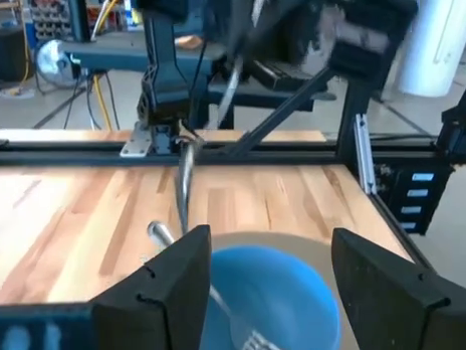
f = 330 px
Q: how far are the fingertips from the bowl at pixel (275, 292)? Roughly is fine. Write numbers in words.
Two hundred fifty millimetres
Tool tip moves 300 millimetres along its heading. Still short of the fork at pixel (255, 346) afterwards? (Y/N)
N
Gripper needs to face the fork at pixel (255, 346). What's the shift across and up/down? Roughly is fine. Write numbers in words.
Left by one millimetre, down by one hundred ninety-three millimetres
